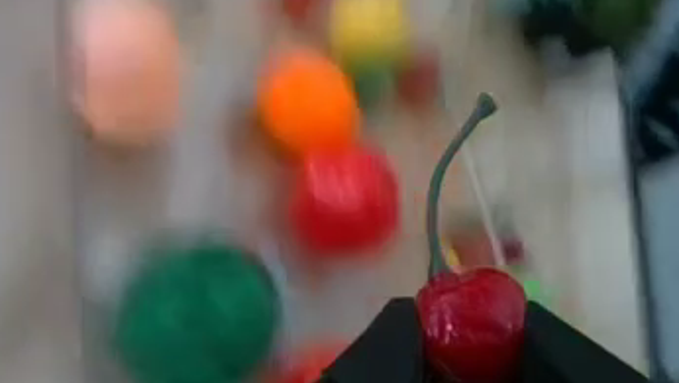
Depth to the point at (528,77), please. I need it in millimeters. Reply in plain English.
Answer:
In camera coordinates, the point at (528,77) has a depth of 495 millimeters.
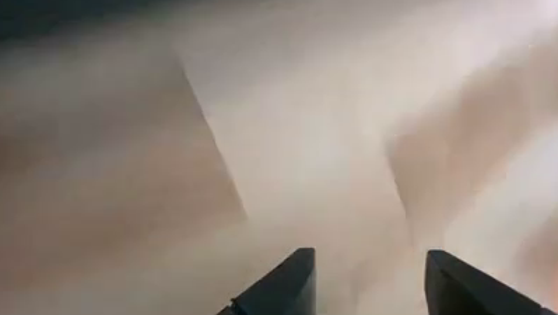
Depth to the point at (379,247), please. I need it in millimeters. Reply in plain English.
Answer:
In camera coordinates, the point at (379,247) has a depth of 148 millimeters.
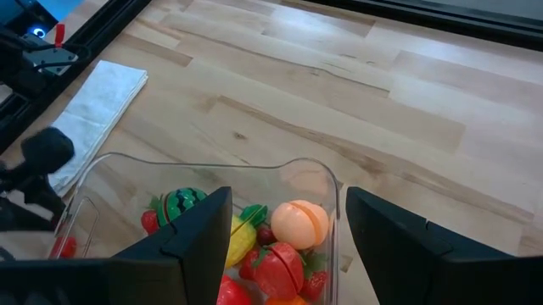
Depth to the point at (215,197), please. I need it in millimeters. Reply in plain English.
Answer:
In camera coordinates, the point at (215,197) has a depth of 95 millimeters.
